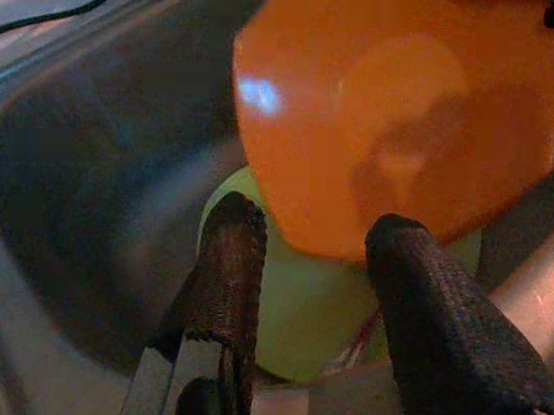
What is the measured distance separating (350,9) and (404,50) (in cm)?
4.5

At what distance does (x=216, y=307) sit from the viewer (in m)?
0.066

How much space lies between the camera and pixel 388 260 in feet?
0.277

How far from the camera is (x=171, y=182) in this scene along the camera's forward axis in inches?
16.40

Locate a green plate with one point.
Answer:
(297, 306)

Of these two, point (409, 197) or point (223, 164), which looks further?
point (223, 164)

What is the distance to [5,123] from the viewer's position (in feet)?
0.968

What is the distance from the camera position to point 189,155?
430 millimetres

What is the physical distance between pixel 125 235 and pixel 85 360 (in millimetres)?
251

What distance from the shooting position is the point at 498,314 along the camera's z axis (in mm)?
64

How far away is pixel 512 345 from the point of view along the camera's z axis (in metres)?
0.060

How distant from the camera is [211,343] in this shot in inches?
2.43

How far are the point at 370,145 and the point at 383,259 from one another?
0.199 meters

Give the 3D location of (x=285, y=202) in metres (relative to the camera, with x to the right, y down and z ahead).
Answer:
(0.006, -0.003, 0.285)

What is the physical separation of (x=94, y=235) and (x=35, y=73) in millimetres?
134

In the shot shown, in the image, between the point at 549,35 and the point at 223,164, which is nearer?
the point at 549,35

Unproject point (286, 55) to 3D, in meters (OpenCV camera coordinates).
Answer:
(0.007, -0.105, 0.291)

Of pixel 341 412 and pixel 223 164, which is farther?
pixel 223 164
